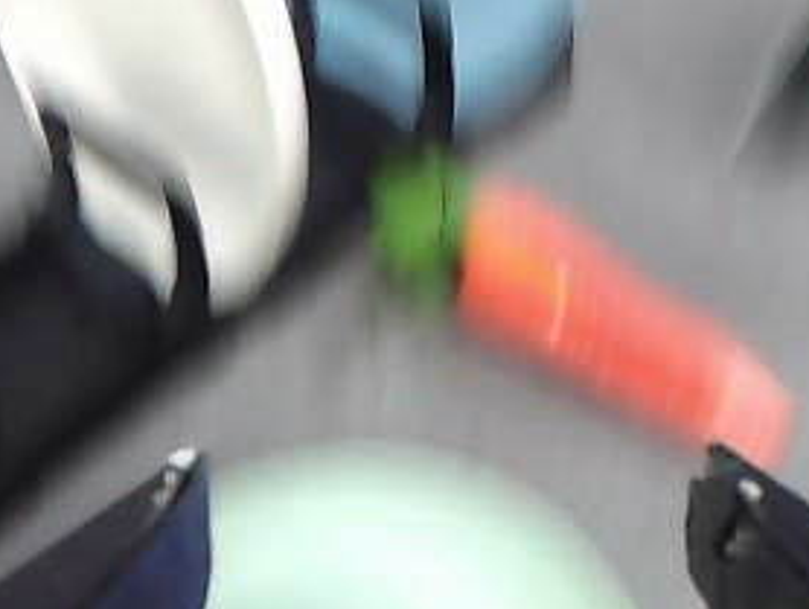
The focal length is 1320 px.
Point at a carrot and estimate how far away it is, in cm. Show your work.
Location: (496, 252)
Endpoints: (378, 178), (785, 444)
Size in pixels = sqrt((785 - 378)**2 + (444 - 178)**2) = 486 px
Real size ~ 19.5 cm
Distance = focal length * real size / size in pixels = 1320 * 19.5 / 486 = 53.0 cm
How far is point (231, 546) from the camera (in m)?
0.460
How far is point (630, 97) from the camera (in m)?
0.607
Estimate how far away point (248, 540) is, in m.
0.462
